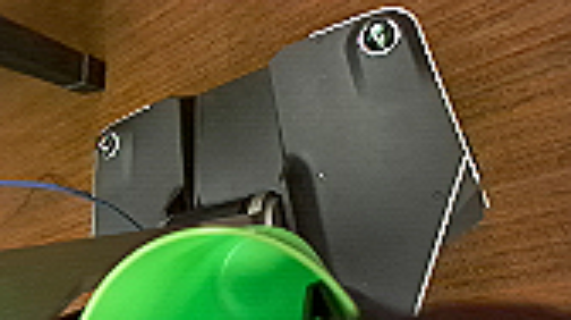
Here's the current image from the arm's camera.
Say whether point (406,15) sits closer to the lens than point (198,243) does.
no
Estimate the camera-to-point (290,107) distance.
475 millimeters
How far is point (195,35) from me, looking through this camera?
755 millimeters
